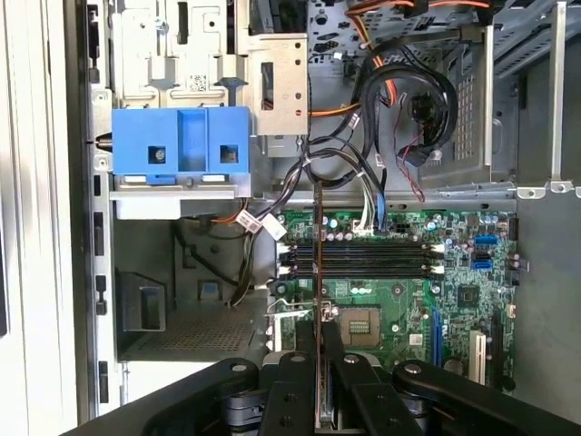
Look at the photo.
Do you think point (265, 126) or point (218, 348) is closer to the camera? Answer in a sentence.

Point (265, 126) is closer.

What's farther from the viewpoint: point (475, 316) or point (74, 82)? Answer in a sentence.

That would be point (475, 316).

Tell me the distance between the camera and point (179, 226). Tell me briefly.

0.375 m, roughly.

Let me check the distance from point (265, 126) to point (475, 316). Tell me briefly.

0.293 m or so.

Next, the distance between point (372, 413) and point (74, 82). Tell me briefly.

~0.229 m

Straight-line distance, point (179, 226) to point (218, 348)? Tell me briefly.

Somewhere around 0.163 m.

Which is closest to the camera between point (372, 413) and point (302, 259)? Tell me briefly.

Closer: point (372, 413)

